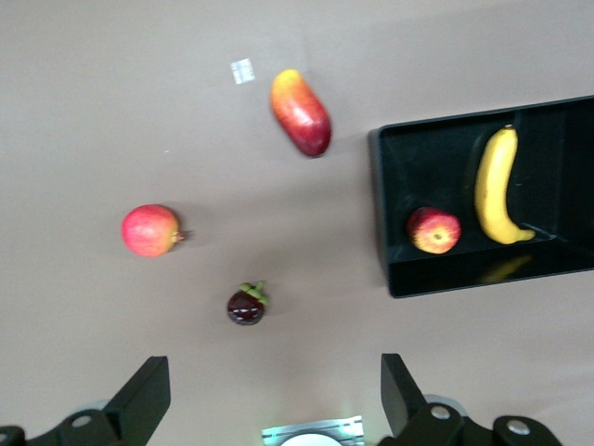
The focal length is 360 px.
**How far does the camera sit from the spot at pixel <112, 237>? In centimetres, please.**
58 centimetres

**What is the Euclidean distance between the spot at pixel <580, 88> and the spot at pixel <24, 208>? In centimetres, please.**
87 centimetres

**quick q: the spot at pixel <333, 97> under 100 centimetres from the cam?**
yes

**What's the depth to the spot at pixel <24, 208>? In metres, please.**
0.56 metres

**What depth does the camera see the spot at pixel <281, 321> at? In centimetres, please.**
64 centimetres

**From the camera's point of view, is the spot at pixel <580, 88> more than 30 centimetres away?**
yes

